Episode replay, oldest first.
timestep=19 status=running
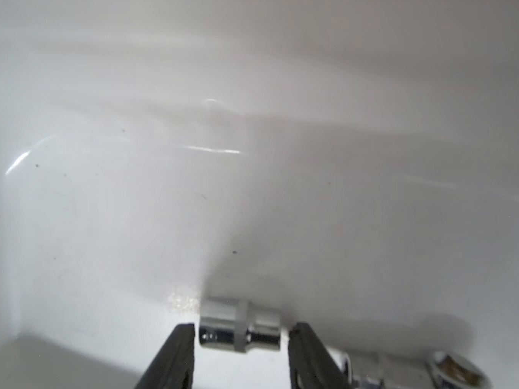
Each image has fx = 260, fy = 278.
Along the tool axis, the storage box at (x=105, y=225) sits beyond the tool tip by 2.7 cm.
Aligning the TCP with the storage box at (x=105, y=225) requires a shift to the left.
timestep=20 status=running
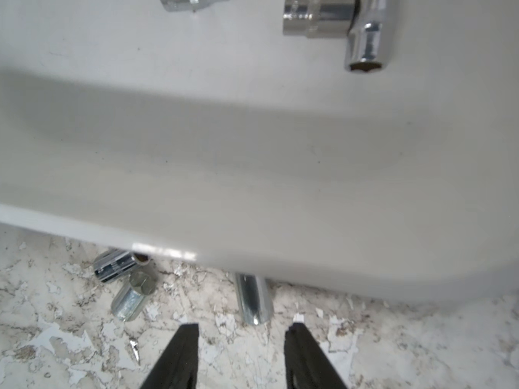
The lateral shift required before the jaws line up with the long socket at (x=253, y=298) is 0.9 cm to the right.
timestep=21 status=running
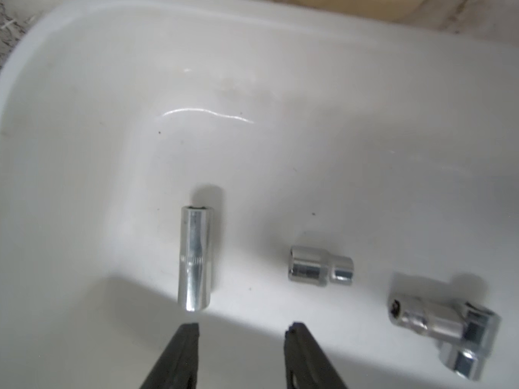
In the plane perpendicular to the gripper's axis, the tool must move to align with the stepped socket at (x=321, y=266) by 4.0 cm to the right and 0.7 cm up.
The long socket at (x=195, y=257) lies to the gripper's left.
